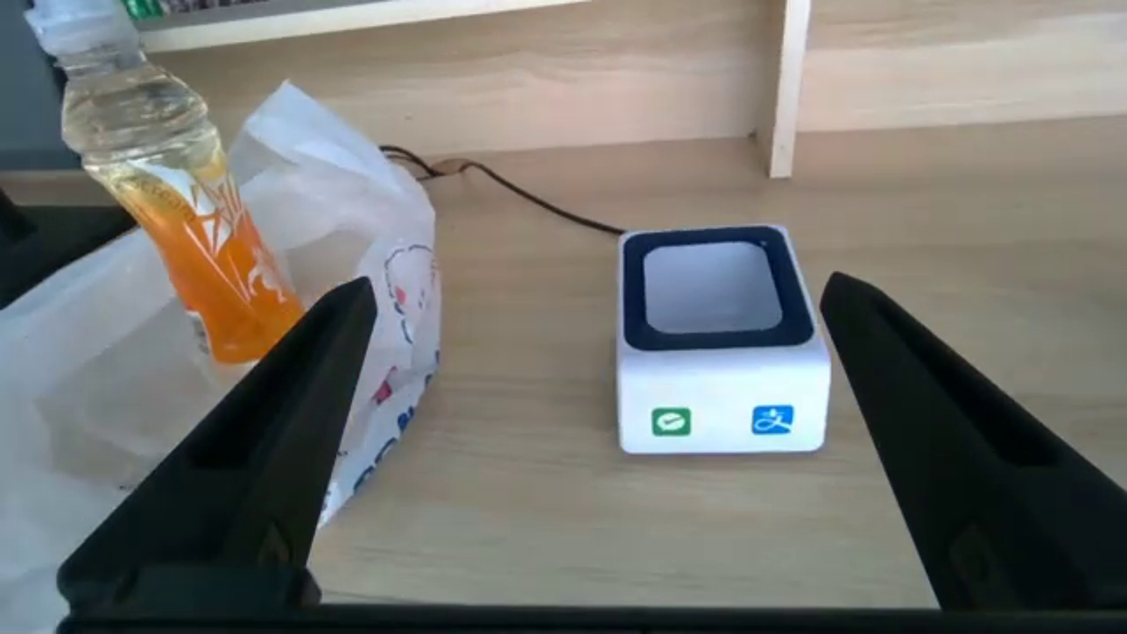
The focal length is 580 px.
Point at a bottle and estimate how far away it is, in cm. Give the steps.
Position in the image: (143, 134)
Edges: (118, 199), (216, 134)
Apparent size = √((216 − 118)² + (199 − 134)²) = 118 px
Actual size ≈ 5.9 cm
Depth = focal length × actual size ÷ apparent size = 580 × 5.9 ÷ 118 = 29.0 cm
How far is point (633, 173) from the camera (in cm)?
52.3
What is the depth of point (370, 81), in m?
0.636
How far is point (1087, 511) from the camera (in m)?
0.068
